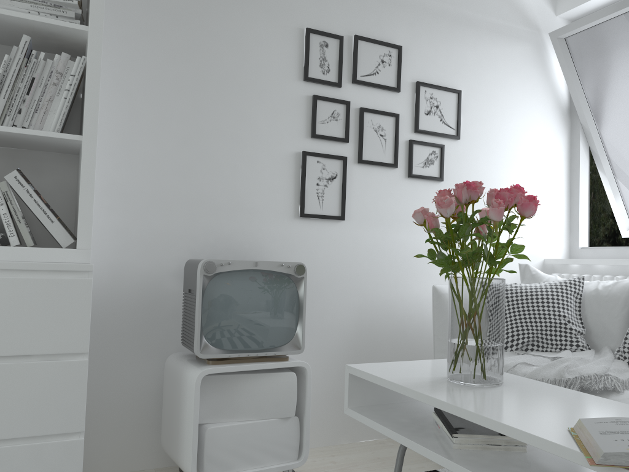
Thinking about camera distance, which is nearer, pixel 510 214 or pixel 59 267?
pixel 59 267

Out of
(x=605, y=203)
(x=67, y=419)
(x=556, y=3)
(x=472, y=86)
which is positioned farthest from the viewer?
(x=605, y=203)

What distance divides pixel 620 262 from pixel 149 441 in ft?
7.85

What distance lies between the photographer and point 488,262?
63.1 inches

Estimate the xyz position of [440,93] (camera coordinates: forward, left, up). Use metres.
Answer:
(2.87, -0.66, 0.75)

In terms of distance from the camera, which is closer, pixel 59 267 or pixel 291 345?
pixel 59 267

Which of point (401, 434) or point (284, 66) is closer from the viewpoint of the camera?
point (401, 434)

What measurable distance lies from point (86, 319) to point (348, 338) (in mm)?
1279

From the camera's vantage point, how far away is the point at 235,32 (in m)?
2.40

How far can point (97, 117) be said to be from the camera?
1.86m

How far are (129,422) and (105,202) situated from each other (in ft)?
2.87

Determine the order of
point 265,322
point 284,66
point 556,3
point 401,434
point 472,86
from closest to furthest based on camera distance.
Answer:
1. point 401,434
2. point 265,322
3. point 284,66
4. point 472,86
5. point 556,3

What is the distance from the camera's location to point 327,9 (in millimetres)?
2605

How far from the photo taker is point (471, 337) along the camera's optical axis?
5.09ft

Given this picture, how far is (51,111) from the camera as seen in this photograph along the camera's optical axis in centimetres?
185

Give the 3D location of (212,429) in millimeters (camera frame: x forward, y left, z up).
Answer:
(1896, 354, -673)

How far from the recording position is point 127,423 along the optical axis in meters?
2.16

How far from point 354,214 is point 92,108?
1277 millimetres

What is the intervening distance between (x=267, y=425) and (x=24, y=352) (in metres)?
0.86

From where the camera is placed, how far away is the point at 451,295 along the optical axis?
1.61 metres

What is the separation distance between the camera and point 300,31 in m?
2.54

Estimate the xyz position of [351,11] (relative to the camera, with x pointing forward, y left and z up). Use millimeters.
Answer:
(2666, -182, 1099)

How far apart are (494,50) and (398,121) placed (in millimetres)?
814
